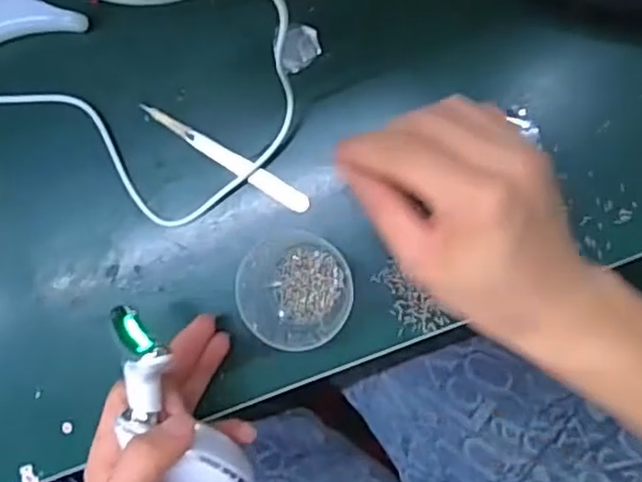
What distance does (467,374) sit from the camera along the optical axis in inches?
21.43

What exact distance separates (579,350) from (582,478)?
220 mm

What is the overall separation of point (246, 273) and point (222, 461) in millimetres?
111

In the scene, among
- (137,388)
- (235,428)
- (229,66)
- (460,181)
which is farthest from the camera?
(229,66)

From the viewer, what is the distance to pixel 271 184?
42.4 centimetres

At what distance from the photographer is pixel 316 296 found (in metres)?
0.414

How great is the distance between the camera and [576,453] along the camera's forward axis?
51.8cm

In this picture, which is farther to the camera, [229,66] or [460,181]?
[229,66]

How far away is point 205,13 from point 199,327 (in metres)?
0.199

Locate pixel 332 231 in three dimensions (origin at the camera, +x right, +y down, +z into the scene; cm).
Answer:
(0.7, -0.6, 42.7)

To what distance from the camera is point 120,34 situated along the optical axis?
17.14 inches

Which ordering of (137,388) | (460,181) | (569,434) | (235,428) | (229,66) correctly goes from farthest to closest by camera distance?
1. (569,434)
2. (229,66)
3. (235,428)
4. (137,388)
5. (460,181)

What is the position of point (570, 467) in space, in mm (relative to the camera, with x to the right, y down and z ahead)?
(179, 162, 514)

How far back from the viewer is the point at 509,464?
0.521 m

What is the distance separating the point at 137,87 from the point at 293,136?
0.347 feet

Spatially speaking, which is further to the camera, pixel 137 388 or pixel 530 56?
pixel 530 56

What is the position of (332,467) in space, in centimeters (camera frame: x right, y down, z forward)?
(0.9, 19.2, 60.0)

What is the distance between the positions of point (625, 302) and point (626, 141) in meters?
0.117

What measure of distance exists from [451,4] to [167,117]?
7.57 inches

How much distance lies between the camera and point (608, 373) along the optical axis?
13.17 inches

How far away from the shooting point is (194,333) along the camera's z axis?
41.0 centimetres

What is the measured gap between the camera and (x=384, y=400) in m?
0.570

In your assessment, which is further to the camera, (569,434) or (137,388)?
(569,434)
